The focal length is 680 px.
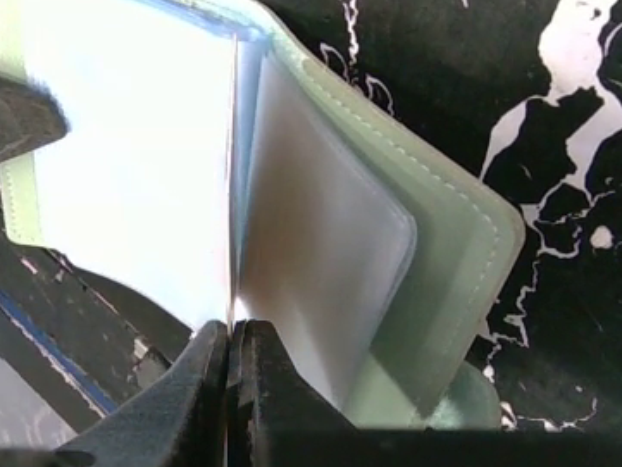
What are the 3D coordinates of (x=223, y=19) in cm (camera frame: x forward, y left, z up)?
(15.9, 2.1, 5.0)

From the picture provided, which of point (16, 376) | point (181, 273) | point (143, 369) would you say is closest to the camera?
point (181, 273)

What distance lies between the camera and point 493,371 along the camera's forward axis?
0.161 m

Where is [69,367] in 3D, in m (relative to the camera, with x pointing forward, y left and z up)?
(0.327, 0.120, -0.067)

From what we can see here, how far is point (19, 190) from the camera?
0.210 meters

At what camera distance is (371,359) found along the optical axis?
0.508 ft

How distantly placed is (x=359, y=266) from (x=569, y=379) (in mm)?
52

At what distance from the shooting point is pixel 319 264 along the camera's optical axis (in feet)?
0.508

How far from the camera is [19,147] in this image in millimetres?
189

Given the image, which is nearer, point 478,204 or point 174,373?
point 174,373

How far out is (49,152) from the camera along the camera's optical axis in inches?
7.90

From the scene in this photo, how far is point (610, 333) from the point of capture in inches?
5.44

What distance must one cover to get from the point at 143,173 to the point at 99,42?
37 mm

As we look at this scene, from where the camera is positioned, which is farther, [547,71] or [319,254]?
[319,254]

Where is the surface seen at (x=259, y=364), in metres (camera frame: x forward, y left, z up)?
(0.113, 0.009, -0.022)

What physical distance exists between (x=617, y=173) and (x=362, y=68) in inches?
2.17

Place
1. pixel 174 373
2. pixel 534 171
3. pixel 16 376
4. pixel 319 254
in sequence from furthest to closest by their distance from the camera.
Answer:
pixel 16 376 → pixel 319 254 → pixel 534 171 → pixel 174 373

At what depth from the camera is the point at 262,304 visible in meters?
0.167

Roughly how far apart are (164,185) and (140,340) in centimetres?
10.6

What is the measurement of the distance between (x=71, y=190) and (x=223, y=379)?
107 millimetres

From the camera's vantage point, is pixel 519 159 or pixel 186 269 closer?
pixel 519 159

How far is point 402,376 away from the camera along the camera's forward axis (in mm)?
150
